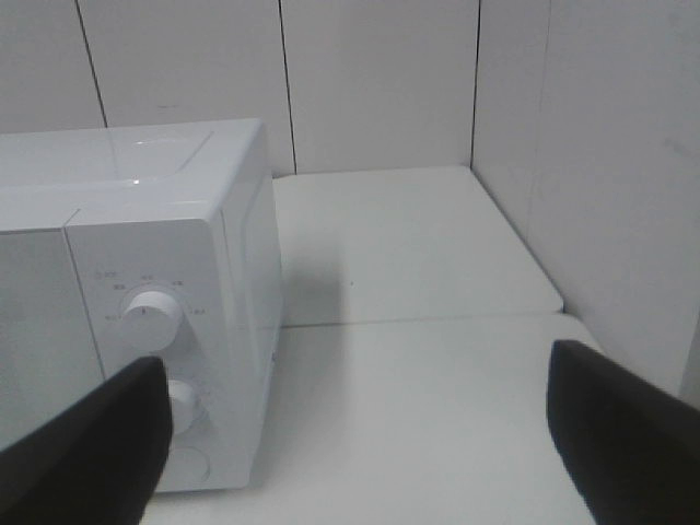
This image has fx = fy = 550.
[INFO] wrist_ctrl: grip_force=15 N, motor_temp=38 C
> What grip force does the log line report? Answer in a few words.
15 N
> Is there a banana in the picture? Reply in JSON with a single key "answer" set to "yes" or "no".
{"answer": "no"}
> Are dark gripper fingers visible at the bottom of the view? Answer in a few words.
Yes, on both sides.
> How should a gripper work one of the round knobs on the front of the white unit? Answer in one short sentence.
Grip it gently around its rim and turn it slowly without pulling it off.
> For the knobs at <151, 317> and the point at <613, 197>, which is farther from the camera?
The point at <613, 197>
